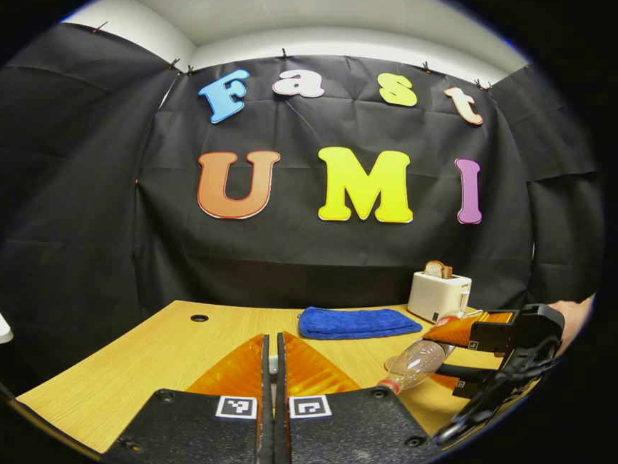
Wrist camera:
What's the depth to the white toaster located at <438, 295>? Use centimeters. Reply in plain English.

The estimated depth of the white toaster located at <438, 295> from the camera is 56.4 centimeters.

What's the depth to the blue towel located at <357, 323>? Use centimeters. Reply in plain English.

The estimated depth of the blue towel located at <357, 323> from the camera is 53.5 centimeters.

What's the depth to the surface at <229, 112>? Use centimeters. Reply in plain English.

The estimated depth of the surface at <229, 112> from the camera is 78.8 centimeters.

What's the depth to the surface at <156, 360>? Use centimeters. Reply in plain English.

The estimated depth of the surface at <156, 360> from the camera is 27.9 centimeters.

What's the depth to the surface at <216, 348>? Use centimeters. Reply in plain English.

The estimated depth of the surface at <216, 348> from the camera is 37.9 centimeters.

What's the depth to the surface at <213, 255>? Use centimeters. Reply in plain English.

The estimated depth of the surface at <213, 255> from the camera is 68.6 centimeters.

